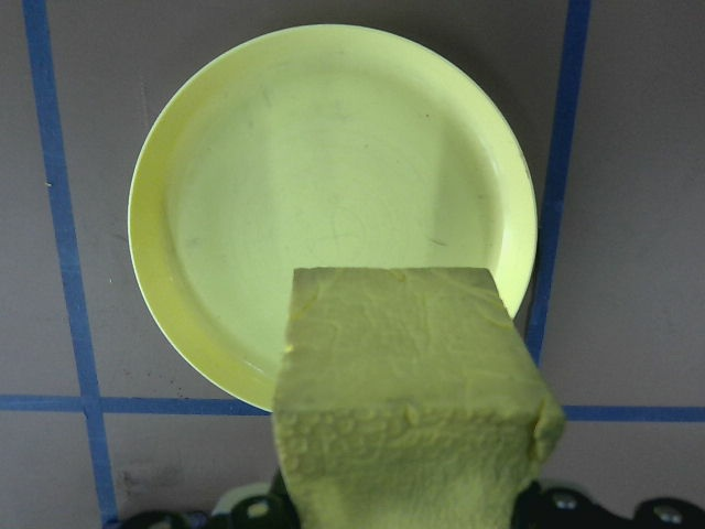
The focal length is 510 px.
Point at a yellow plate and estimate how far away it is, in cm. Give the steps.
Pixel: (326, 146)
Opposite edges: (135, 272), (509, 128)
Apparent span = √((509 - 135)² + (272 - 128)²) = 401 px
Actual span ≈ 17.9 cm
Distance = focal length × actual span / apparent span = 510 × 17.9 / 401 = 22.8 cm
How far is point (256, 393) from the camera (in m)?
0.26
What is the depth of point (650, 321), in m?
0.27
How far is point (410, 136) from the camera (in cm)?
23.3
